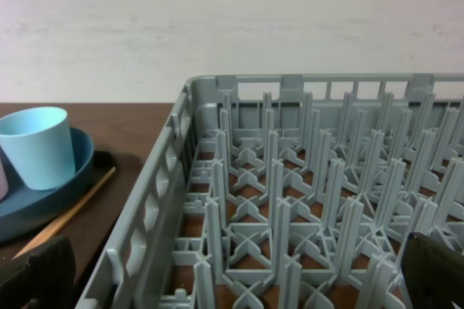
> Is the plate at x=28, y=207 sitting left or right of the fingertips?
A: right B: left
B
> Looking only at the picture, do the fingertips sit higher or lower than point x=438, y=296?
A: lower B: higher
B
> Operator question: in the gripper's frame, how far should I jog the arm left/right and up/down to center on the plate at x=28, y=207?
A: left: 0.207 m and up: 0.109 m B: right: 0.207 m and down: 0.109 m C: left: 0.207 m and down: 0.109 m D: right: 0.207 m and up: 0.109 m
C
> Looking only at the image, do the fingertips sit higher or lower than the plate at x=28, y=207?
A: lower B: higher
A
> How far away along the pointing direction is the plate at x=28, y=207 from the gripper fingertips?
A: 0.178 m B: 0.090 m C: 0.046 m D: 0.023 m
A
